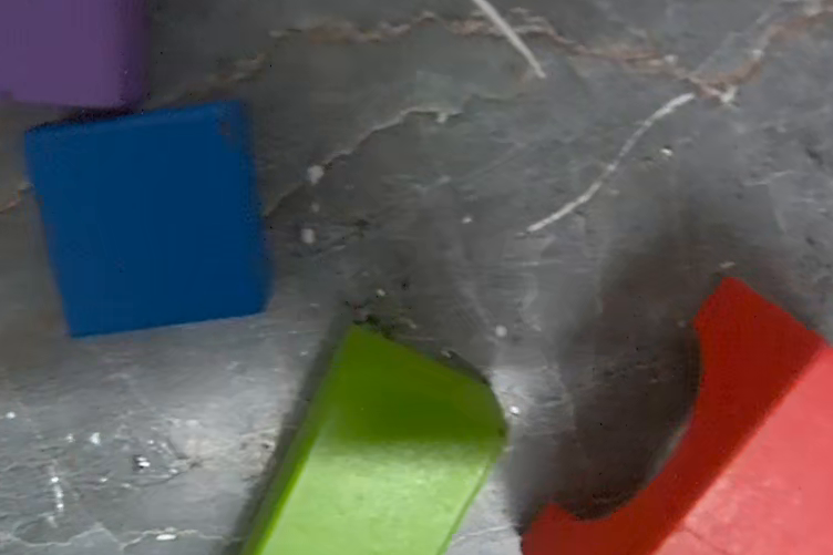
If the robot grabbed at the view's centre and missed the blue cube at <141, 180>, on which side of the blue cube at <141, 180> did that attempt land, right or left?
Answer: right
Which side of the green block at <399, 439>, right or left as the camera sees it, would you poke so that it slides closer to the blue cube at <141, 180>?
Answer: right
